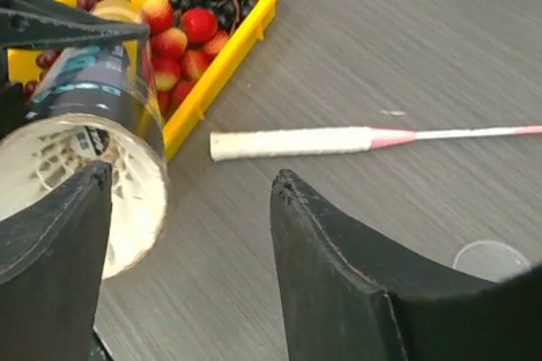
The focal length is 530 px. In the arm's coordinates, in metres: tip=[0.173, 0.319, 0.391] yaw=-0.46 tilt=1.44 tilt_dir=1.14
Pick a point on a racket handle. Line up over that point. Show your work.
Racket handle: at (348, 138)
Where the gripper would land: (284, 360)
Error right in the image ≈ 0.080 m
Error up in the image ≈ 0.198 m
Image right, in the arm's axes = (cos(yaw), sin(yaw)) = (cos(-0.46), sin(-0.46)) = (0.896, -0.444)
Image up, in the arm's axes = (-sin(yaw), cos(yaw)) = (0.444, 0.896)
Move = error right × image right + error up × image up = 0.080 × (0.896, -0.444) + 0.198 × (0.444, 0.896) = (0.160, 0.142) m
Target = tip + move = (0.173, 0.319) + (0.160, 0.142) = (0.333, 0.461) m
Distance to move = √(0.160² + 0.142²) = 0.214 m
Already lined up (within 0.02 m)? 0.214 ≥ 0.02, so no
